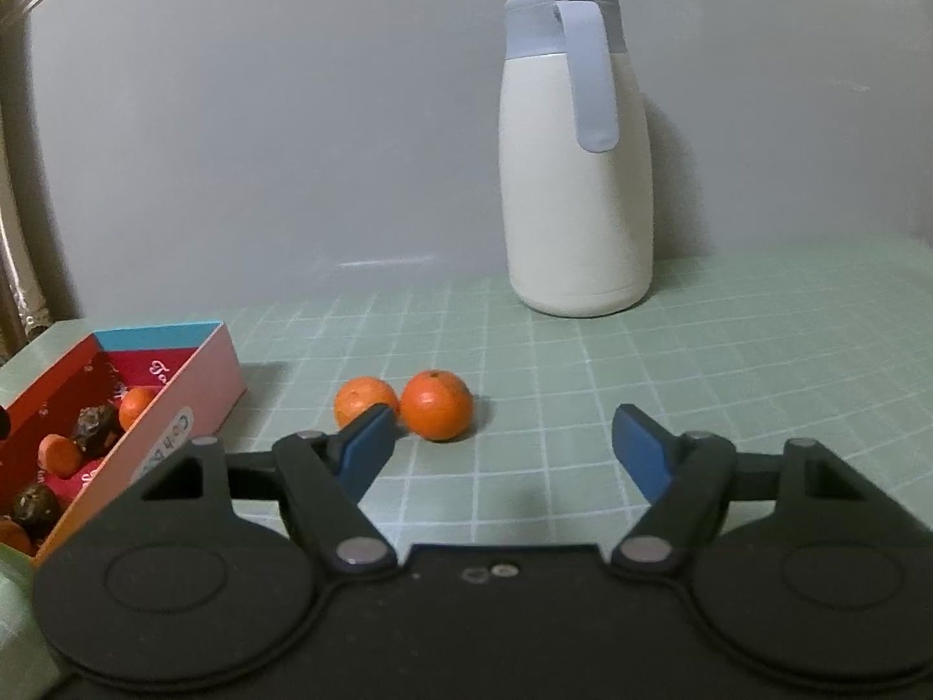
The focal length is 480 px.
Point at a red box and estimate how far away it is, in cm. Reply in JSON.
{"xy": [195, 356], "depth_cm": 26.9}
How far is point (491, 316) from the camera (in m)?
0.415
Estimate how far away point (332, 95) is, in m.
0.449
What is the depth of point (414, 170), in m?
0.480
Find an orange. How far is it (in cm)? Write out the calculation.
Position in the image: (437, 403)
Edges: (400, 405), (473, 405)
Size in pixels = 473 − 400 = 73 px
Real size ≈ 4.2 cm
Depth = focal length × real size ÷ size in pixels = 480 × 4.2 ÷ 73 = 27.6 cm
